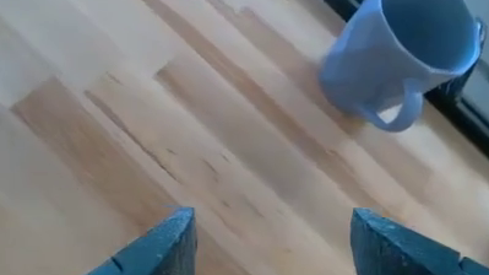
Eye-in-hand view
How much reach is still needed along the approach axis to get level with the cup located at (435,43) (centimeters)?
23.2 cm
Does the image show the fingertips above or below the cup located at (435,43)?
Below
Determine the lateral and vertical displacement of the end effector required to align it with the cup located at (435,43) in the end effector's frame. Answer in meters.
Right by 0.144 m, then up by 0.028 m
